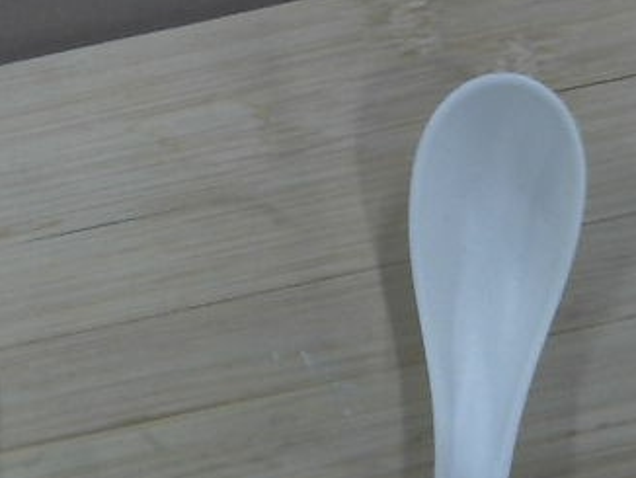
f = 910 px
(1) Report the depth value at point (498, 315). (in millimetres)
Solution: 190
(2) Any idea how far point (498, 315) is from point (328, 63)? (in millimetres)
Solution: 69
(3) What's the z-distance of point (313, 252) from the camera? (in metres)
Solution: 0.207
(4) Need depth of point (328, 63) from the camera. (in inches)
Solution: 8.1
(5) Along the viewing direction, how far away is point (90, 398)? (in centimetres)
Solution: 21.1
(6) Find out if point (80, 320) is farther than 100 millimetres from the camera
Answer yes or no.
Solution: yes
